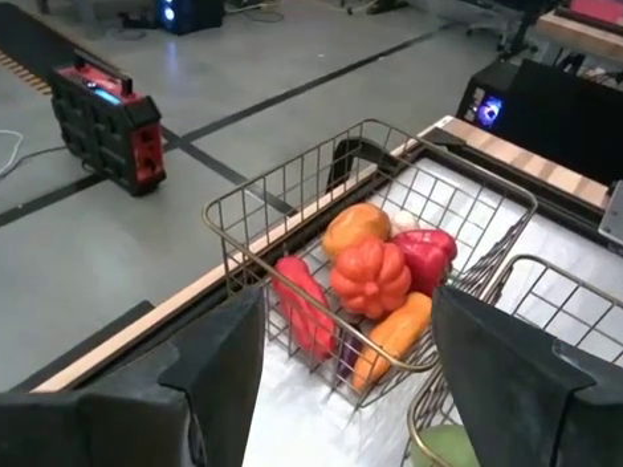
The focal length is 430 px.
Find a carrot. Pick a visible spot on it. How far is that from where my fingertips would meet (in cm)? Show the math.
Where the fingertips would meet: at (348, 308), depth ≈ 11.0 cm
Carrot: at (391, 332), depth ≈ 40.5 cm
Forward = object depth - fingertip depth = 40.5 - 11.0 = 29.5 cm
Right of the fingertips ≈ 6.8 cm
Down from the fingertips ≈ 7.5 cm
Total distance = sqrt(forward^2 + right^2 + down^2) = sqrt(29.5^2 + 6.8^2 + 7.5^2) = 31.2 cm
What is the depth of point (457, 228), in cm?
58.9
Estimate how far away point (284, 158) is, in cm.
215.1
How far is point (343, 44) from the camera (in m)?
3.449
